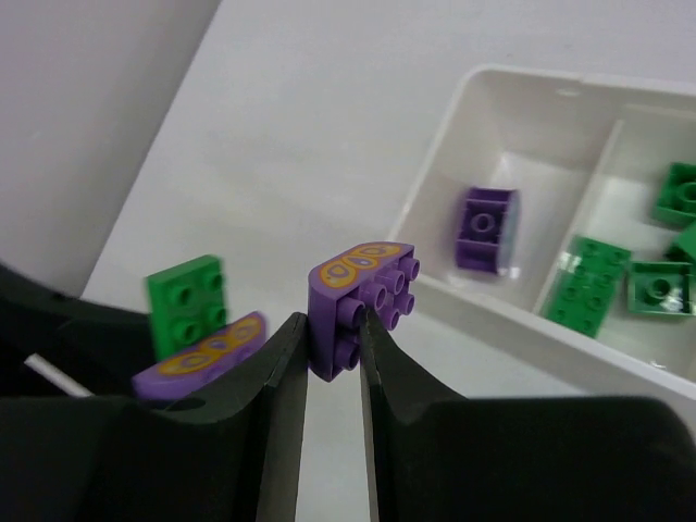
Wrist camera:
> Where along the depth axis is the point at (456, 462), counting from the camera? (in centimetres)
around 3.6 cm
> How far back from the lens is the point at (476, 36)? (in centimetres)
around 37.9 cm
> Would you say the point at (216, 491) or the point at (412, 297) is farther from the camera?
the point at (412, 297)
